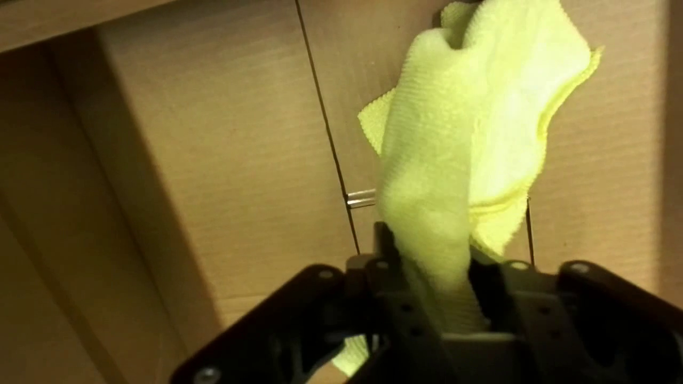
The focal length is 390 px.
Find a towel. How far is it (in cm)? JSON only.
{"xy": [461, 145], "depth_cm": 13.6}
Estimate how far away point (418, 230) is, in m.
0.14
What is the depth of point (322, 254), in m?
0.28
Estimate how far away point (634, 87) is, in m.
0.22
